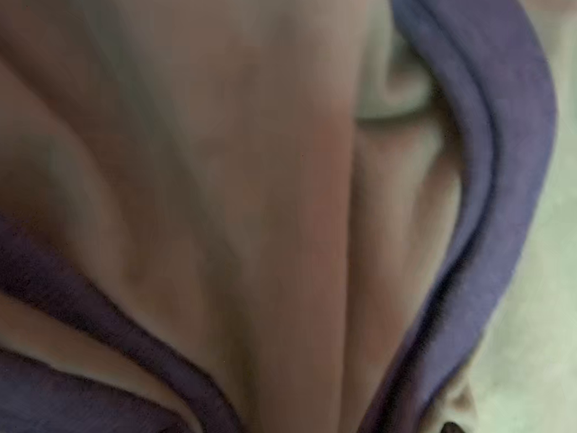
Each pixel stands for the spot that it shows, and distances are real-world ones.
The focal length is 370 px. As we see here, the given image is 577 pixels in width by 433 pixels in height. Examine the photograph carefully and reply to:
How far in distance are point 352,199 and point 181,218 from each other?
42 mm

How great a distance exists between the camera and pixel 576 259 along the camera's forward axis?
0.388ft

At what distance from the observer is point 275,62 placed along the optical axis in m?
0.09

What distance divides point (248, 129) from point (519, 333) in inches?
4.04

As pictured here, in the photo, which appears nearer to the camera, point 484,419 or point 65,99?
point 65,99

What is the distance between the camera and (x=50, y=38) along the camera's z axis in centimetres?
8.1

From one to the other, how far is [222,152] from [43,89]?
38 millimetres

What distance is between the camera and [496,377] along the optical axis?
11.4 cm

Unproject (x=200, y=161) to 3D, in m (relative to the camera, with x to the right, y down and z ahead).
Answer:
(-0.020, -0.012, 0.087)

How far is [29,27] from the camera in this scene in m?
0.08

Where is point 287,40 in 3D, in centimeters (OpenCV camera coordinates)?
(0.0, -3.7, 8.6)

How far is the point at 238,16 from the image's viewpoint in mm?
84

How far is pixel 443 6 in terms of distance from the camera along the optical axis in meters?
0.09

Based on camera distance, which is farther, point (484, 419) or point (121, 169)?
point (484, 419)

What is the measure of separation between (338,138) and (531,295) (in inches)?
3.19

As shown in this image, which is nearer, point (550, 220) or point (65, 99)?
point (65, 99)

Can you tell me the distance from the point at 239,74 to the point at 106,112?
0.098ft

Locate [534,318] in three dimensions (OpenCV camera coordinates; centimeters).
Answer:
(8.0, 3.1, 11.5)

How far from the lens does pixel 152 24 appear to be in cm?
8.1

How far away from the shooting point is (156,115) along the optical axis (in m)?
0.09
